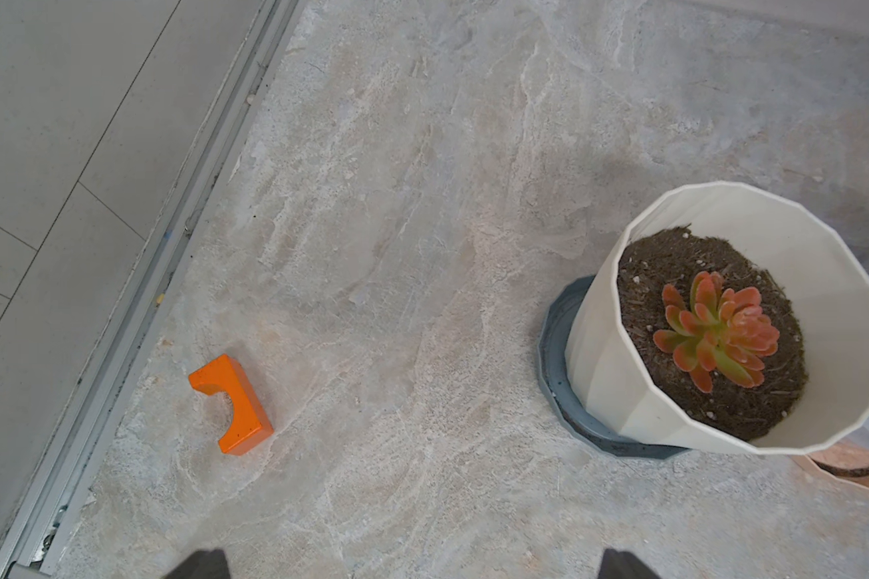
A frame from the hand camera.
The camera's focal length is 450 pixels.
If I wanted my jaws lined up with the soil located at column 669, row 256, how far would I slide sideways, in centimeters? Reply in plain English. Taken left-right from the claw, the soil located at column 669, row 256 is located 15.9 cm right.
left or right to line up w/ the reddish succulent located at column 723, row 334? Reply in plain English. To grasp the reddish succulent located at column 723, row 334, the jaws have to slide right.
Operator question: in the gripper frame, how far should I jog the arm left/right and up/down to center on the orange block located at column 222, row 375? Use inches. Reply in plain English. To center the orange block located at column 222, row 375 on the tool axis, the gripper moves 5.3 in left and 3.5 in down.
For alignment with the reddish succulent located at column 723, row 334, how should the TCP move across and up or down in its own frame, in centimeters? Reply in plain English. The alignment correction needed for the reddish succulent located at column 723, row 334 in the gripper frame is 17.0 cm right and 3.2 cm down.
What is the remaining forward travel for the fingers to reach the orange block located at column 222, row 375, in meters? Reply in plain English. Measured along the approach axis, the fingertips are short of the orange block located at column 222, row 375 by 0.198 m.
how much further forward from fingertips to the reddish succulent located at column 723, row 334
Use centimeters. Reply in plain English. The fingertips would come level with the reddish succulent located at column 723, row 334 after a forward move of 15.2 cm.
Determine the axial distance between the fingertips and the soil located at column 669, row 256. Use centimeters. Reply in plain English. The forward distance from the fingertips along the tool axis to the soil located at column 669, row 256 is 20.1 cm.
